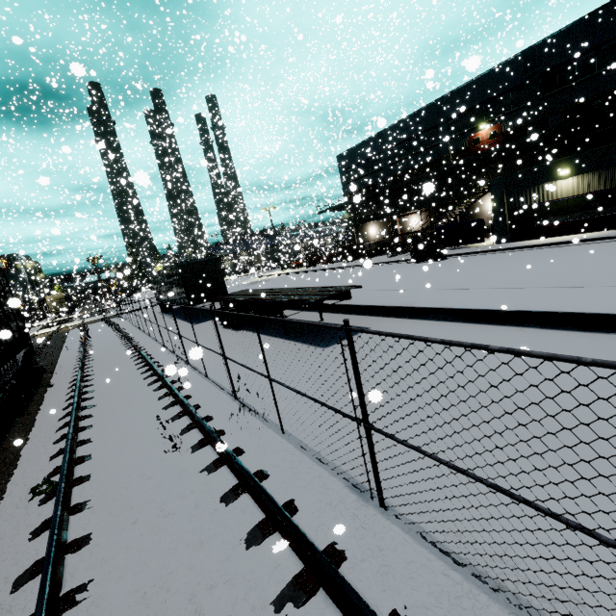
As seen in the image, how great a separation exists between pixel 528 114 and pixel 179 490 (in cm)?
3621

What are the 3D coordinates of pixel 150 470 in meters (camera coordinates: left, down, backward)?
(2.45, 2.53, -4.80)

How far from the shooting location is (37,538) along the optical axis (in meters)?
3.89

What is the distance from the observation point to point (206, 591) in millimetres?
2811

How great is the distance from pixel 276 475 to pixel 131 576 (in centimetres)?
173

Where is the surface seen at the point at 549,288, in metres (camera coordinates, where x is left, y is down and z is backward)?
(-7.55, -0.62, -9.64)

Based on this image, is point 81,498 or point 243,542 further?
point 81,498

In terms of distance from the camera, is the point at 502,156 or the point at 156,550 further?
the point at 502,156

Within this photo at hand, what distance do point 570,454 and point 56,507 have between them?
6.49m

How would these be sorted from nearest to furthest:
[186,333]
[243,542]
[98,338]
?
[243,542]
[186,333]
[98,338]

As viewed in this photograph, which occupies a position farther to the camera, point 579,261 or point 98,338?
point 98,338

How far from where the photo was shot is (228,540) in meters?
3.27

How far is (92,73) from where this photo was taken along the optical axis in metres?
8.83

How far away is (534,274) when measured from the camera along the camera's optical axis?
42.3ft

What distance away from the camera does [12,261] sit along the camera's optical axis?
7100 centimetres

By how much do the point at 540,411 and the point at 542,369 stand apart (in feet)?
5.16

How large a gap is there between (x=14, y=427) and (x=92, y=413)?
233cm

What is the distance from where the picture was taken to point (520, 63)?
26.3 meters

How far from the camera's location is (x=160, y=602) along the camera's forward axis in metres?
2.79

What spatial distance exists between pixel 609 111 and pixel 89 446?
33.0m

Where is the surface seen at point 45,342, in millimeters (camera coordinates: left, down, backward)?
(19559, 2548, -22969)

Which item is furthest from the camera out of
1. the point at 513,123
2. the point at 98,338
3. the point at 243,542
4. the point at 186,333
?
the point at 513,123

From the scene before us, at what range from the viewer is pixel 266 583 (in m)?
2.76
